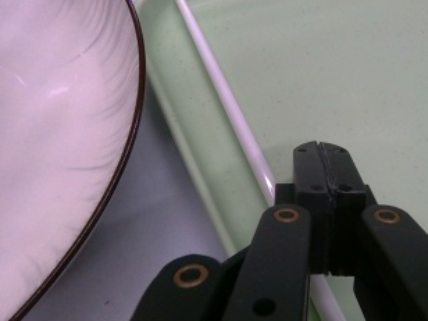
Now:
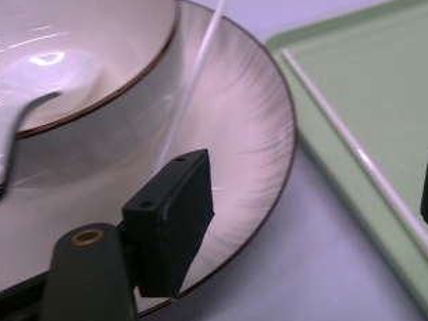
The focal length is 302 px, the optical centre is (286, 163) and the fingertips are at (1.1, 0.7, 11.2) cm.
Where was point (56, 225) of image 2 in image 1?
out of view
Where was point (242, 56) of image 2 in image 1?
[99, 5]
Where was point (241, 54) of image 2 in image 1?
[96, 3]
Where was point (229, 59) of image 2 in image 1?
[83, 10]
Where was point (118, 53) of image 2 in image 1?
out of view
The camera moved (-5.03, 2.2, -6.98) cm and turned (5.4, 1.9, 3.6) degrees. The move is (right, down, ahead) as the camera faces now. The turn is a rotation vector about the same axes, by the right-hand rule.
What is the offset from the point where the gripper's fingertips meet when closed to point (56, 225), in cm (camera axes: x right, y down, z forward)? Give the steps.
Same point in image 1: out of view, so can't triangulate
Depth: about 13.6 cm
Right of the camera: about -10.5 cm
Down from the camera: about 2.9 cm
From the fingertips = (right, down, depth) - fingertips = (-10.5, 2.9, 13.6) - (1.1, 0.7, 11.2) = (-11.6, 2.2, 2.4) cm
Between the fingers? no
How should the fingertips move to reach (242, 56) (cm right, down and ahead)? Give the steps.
Same point in image 1: (99, 5)
Lens distortion: small
With the camera's turn undone = (99, 5) rotated by (-5.4, -1.9, -3.6) degrees = (85, 49)
Parallax in x = 85 - 242 = -157 px
Pixels from centre = 85 - 286 = -201 px
Depth = (focal length * move right - pixels from centre * move ahead) / parallax = (302 * (-5.03) - (-201) * (-6.98)) / (-157) = (-1519.06 - 1402.98) / (-157) = -2922.04 / (-157) = 18.6 cm
Right of the camera = (x - centre x) * depth / focal length = (242 - 286) * 18.6 / 302 = -2.7 cm
Down from the camera = (y - centre y) * depth / focal length = (56 - 163) * 18.6 / 302 = -6.6 cm
From the fingertips = (right, down, depth) - fingertips = (-2.7, -6.6, 18.6) - (1.1, 0.7, 11.2) = (-3.8, -7.3, 7.4) cm
Between the fingers? no
